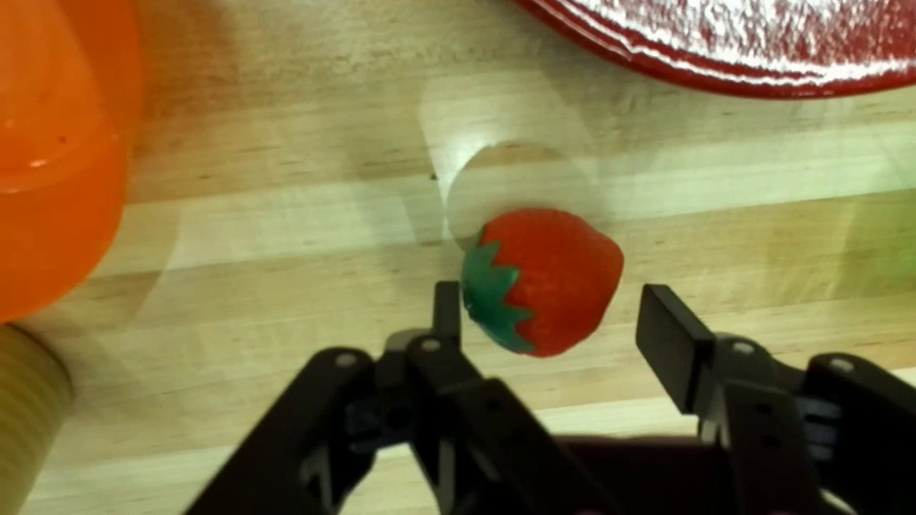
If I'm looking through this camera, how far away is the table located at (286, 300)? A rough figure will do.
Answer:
19 centimetres.
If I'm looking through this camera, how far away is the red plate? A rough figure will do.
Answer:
12 centimetres.
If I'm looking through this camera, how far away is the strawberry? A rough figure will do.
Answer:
14 centimetres.
